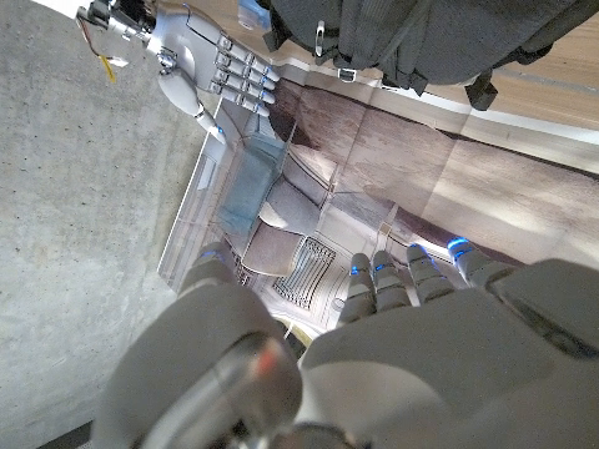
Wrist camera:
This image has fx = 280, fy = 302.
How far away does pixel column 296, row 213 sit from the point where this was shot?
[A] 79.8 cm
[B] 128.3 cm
[A] 79.8 cm
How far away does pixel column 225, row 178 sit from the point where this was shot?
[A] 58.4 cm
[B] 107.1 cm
[B] 107.1 cm
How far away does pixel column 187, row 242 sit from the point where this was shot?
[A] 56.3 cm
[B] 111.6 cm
[B] 111.6 cm
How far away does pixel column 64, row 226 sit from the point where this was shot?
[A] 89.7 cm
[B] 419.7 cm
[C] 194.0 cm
[A] 89.7 cm
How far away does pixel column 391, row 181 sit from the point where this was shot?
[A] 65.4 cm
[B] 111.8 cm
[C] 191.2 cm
[A] 65.4 cm
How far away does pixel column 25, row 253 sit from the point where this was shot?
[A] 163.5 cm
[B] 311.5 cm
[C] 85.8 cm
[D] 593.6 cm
[C] 85.8 cm
